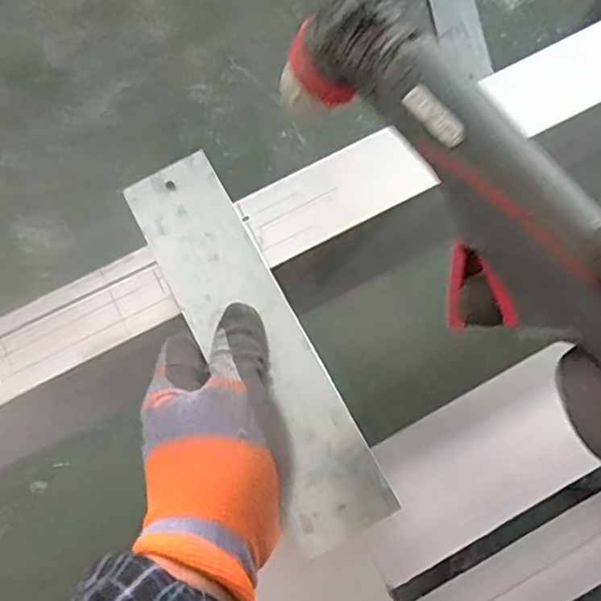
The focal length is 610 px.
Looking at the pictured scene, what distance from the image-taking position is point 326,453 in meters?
0.335

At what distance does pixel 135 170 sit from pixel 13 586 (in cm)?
48.4

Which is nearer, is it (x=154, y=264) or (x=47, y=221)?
(x=154, y=264)

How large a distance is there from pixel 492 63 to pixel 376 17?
0.630 meters

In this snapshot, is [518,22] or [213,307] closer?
[213,307]

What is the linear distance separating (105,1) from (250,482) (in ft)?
2.483

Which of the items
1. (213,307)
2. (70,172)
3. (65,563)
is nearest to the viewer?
(213,307)

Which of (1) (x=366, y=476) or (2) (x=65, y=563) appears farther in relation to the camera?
(2) (x=65, y=563)

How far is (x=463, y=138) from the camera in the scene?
8.22 inches

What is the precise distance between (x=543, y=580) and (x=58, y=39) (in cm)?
81.8

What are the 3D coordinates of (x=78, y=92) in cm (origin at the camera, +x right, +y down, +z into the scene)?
(-28.4, -26.6, 78.0)

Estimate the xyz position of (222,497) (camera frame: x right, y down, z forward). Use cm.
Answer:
(-3.4, 8.7, 27.0)

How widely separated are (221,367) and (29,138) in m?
0.586

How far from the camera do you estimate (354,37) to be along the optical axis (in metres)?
0.225

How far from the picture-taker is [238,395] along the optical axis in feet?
0.970

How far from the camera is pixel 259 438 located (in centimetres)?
28.6

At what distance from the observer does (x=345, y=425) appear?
13.29 inches

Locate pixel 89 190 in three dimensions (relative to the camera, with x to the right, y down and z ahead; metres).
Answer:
(-0.254, -0.132, 0.735)

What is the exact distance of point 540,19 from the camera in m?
0.785

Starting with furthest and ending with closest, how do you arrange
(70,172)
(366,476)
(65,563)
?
(70,172) > (65,563) > (366,476)

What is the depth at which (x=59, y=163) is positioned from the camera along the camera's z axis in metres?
0.750

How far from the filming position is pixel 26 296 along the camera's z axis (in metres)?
0.715

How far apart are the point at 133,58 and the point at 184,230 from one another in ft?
1.666
